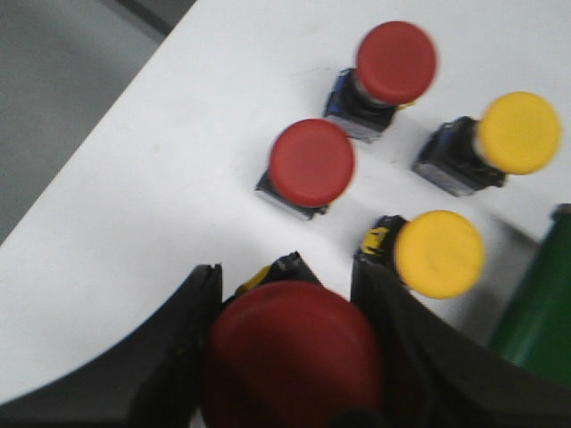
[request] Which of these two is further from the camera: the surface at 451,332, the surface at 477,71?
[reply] surface at 477,71
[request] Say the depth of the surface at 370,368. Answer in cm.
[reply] 9.5
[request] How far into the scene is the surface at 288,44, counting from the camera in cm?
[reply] 27.2
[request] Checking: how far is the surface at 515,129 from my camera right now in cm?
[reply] 19.6
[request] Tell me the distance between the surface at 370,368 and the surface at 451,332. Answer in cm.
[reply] 1.9
